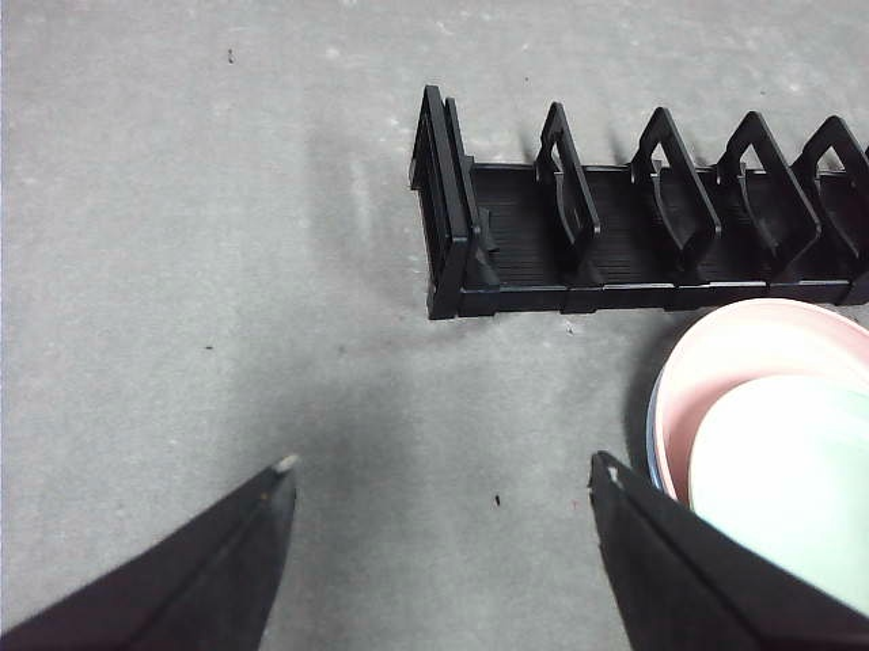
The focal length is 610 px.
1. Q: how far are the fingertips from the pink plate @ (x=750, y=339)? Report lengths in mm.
330
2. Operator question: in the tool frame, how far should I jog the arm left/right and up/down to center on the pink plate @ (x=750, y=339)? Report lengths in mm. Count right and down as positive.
191, 74
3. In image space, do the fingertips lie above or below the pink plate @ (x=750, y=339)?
below
